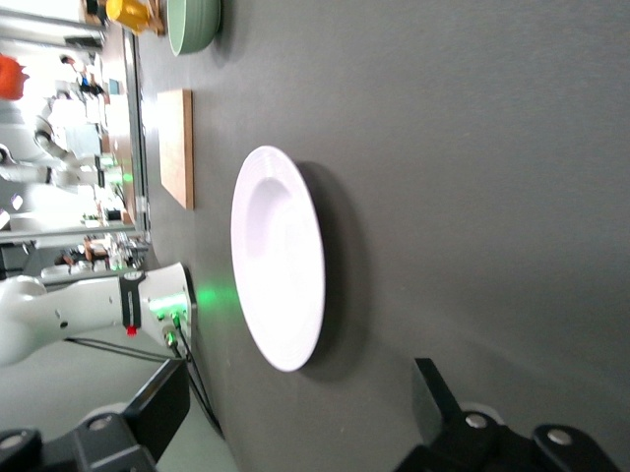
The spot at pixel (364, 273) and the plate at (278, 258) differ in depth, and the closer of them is the spot at pixel (364, 273).
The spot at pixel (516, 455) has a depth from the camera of 10 cm.
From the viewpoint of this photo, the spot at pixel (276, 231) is 41 cm away.
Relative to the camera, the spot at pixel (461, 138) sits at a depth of 21 cm.
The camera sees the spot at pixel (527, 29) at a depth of 17 cm.
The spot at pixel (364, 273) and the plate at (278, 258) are 14 cm apart.
